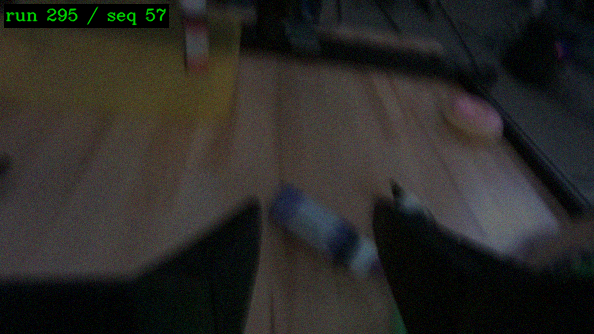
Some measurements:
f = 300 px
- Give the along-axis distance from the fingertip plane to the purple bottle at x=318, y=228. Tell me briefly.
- Estimated 11.8cm.
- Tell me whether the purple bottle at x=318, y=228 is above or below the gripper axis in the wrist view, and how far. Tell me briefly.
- 8.0cm down in the wrist view.
